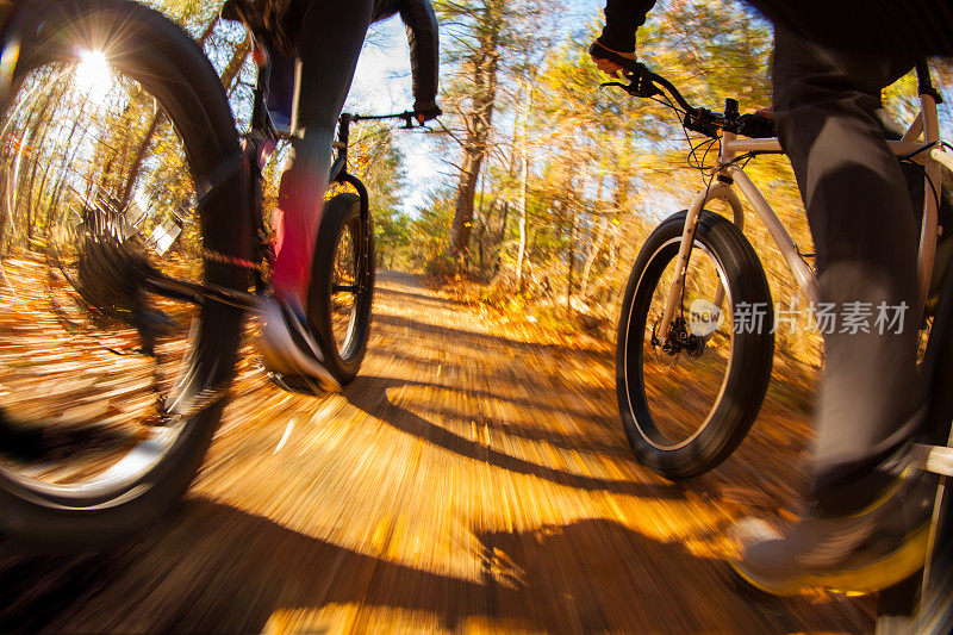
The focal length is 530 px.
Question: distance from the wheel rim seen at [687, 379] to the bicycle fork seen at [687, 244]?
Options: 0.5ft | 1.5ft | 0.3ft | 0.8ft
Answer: 1.5ft

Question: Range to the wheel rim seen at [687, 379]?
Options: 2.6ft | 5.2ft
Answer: 5.2ft

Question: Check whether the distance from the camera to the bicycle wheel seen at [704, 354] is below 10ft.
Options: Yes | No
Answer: Yes

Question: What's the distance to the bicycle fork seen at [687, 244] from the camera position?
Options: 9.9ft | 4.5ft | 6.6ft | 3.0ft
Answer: 4.5ft

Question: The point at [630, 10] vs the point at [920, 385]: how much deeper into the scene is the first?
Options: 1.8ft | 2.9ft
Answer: 1.8ft

